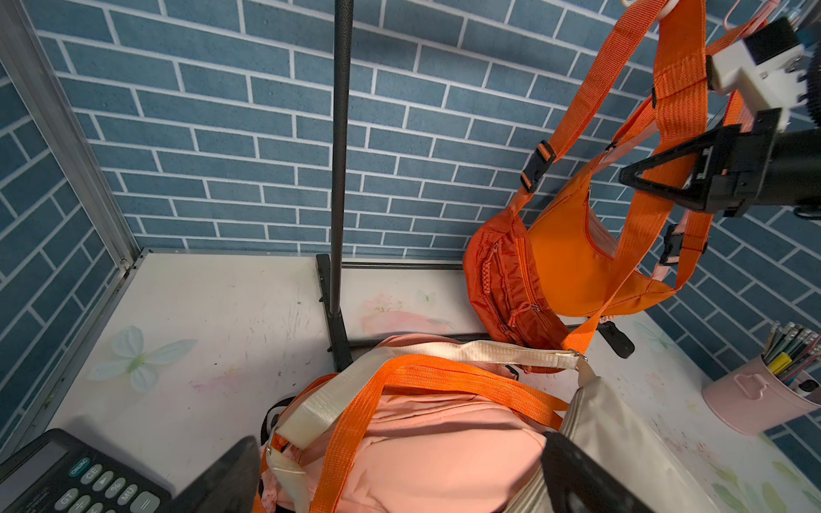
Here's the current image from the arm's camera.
> If a scanner bar swept this photo starting at its right side, which would it pass over sooner, the calculator @ (64,476) or the orange strap @ (414,371)?
the orange strap
> If the screen darkens row by row starting at the top, which of the calculator @ (64,476) or the orange strap @ (414,371) goes dark first?
the orange strap
> If rows were numbered upward starting from the bottom edge, which of the orange strap @ (414,371) or the calculator @ (64,476) would be in a lower-numbered row?
the calculator
